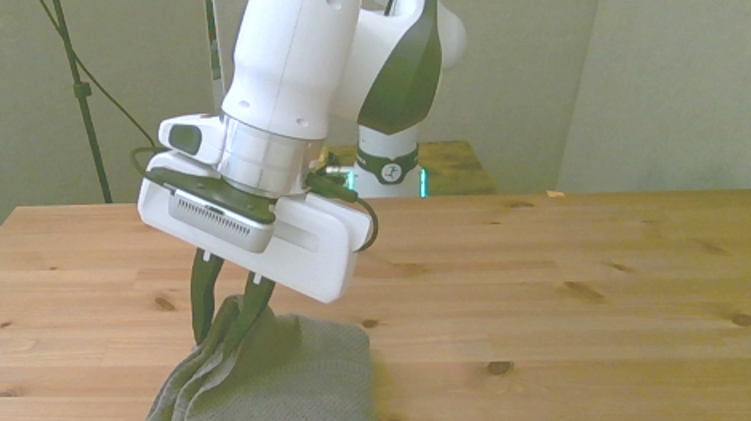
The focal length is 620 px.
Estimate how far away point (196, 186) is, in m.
0.535
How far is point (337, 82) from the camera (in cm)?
47.6
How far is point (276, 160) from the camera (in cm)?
47.9
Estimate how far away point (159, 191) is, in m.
0.548
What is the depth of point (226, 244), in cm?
53.6
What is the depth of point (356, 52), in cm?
52.3
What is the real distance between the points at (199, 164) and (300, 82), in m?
0.114
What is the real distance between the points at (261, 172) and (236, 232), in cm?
7.1
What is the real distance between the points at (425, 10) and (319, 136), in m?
0.177
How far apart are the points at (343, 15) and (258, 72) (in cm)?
7.3
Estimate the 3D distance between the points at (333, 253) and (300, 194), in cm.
5.7
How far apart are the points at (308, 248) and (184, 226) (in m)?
0.116
